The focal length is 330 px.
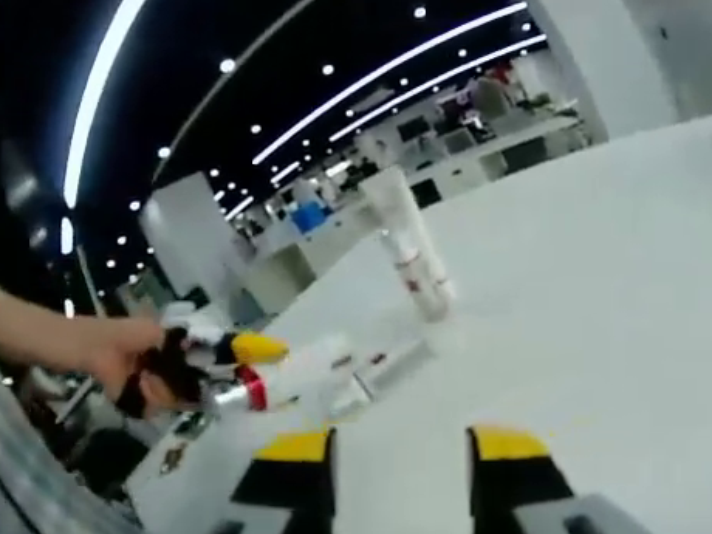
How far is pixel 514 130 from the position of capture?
3090mm

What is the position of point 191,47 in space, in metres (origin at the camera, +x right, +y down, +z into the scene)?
(-1.597, -2.017, 2.187)

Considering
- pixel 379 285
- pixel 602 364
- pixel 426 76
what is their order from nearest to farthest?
pixel 602 364, pixel 379 285, pixel 426 76

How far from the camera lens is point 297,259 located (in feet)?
13.460

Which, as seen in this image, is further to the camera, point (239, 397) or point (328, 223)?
point (328, 223)

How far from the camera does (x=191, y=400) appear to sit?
10.66 inches

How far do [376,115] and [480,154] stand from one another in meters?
3.896

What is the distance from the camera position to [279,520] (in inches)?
2.06

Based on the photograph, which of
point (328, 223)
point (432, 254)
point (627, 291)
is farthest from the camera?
point (328, 223)

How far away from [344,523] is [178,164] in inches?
204.35

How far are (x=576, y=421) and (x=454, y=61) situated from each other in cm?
623.9

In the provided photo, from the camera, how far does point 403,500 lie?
0.175 metres

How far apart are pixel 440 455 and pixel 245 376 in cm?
16.7

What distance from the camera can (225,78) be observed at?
278.0cm

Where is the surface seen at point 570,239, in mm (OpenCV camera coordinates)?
(284, -42, 364)

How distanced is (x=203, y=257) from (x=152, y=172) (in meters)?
1.507

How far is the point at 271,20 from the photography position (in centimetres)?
229.1

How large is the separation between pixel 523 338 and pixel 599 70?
2.588 meters

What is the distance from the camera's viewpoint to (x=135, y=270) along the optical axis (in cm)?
461.1

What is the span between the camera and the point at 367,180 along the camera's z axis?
38.8cm

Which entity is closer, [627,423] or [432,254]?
[627,423]

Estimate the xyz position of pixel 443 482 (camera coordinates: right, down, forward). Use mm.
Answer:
(53, 142, 173)
